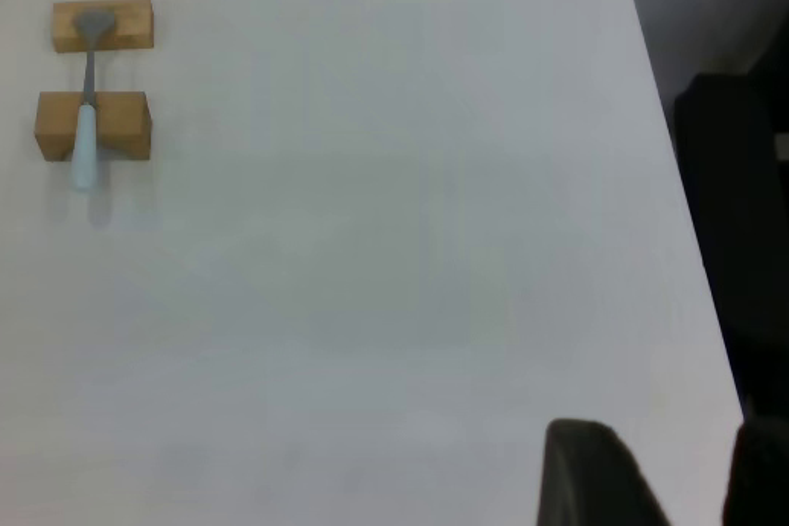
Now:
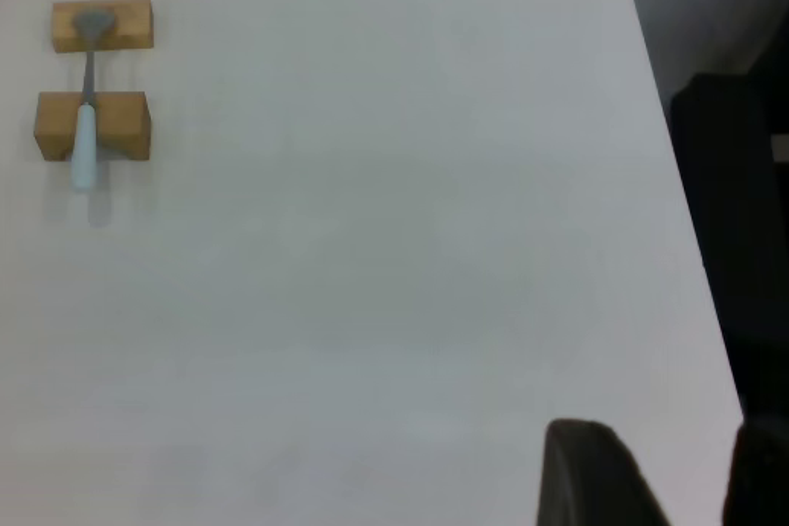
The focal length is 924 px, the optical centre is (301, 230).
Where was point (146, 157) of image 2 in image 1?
[147, 157]
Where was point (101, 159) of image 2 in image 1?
[101, 159]
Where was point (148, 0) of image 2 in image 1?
[148, 1]
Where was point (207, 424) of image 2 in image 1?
[207, 424]
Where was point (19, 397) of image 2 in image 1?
[18, 396]
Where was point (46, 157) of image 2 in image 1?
[46, 157]
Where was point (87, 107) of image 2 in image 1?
[88, 107]
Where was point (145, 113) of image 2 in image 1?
[145, 113]
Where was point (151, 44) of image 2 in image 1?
[151, 45]
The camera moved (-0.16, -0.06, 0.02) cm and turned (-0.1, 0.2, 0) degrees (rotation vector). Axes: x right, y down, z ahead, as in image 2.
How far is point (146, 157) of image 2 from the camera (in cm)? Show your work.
In image 1: (147, 157)
Lens distortion: small
Without the rotation = (147, 157) rotated by (0.1, -0.2, 0) degrees = (144, 155)
Disparity in x = 144 - 146 = -2 px, too small to triangulate
Depth by eye ≈ 54.2 cm
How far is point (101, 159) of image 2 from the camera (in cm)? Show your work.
In image 1: (101, 159)
Lens distortion: small
Without the rotation = (101, 159) rotated by (0.1, -0.2, 0) degrees = (98, 157)
Disparity in x = 98 - 101 = -3 px, too small to triangulate
Depth by eye ≈ 54.3 cm
